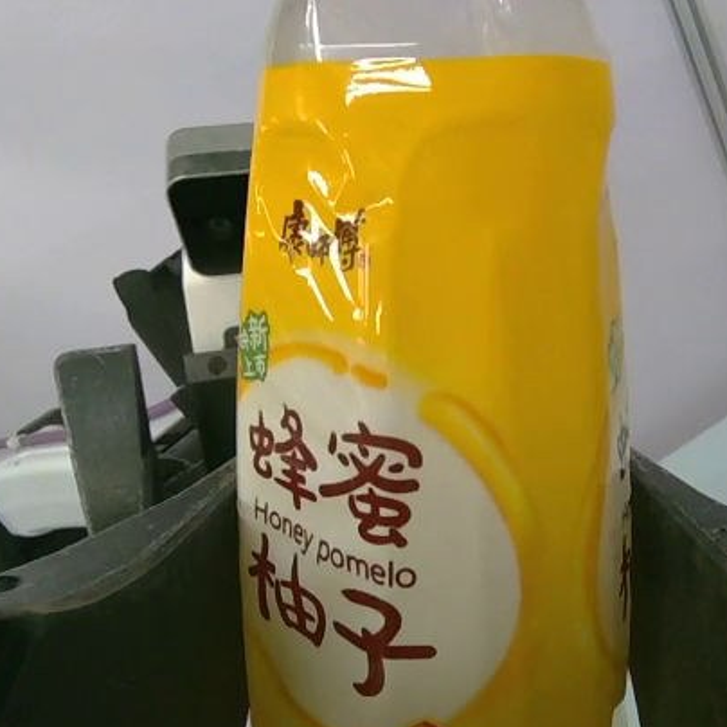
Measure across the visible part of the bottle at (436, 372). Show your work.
Physical span ≈ 5.7 cm
Endpoints: (240, 372), (623, 372)
Span in pixels = 623 - 240 = 383 px
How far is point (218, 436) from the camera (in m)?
0.226
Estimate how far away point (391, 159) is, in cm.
9.2
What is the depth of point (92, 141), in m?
0.706
